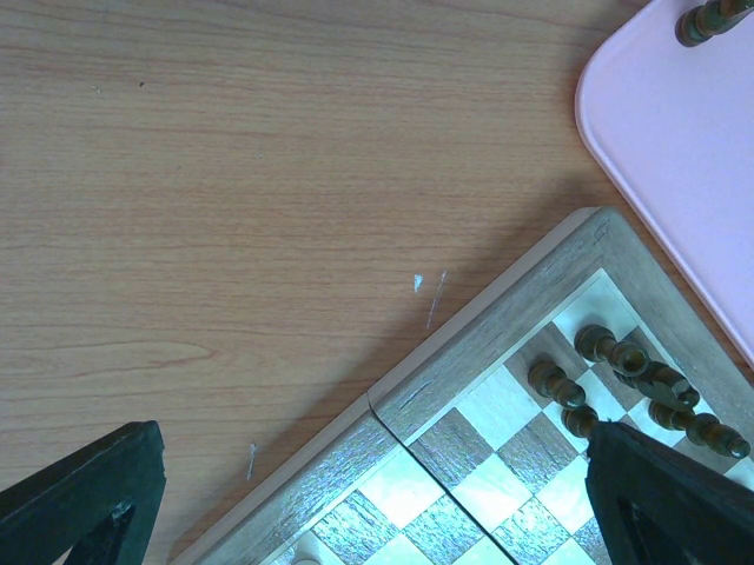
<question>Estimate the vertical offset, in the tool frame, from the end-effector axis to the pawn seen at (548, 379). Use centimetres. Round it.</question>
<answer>5 cm down</answer>
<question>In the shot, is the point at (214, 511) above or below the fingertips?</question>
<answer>below</answer>
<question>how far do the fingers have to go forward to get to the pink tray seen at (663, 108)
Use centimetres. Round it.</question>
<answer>approximately 17 cm</answer>
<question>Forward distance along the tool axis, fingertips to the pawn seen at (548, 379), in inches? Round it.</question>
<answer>approximately 4 in</answer>
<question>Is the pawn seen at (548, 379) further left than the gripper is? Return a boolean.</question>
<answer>false</answer>
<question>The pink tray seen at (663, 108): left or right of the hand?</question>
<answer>right</answer>
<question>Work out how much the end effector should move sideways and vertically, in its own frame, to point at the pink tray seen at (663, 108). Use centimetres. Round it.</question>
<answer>14 cm right / 6 cm up</answer>
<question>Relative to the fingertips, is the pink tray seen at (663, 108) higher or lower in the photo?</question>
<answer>higher</answer>
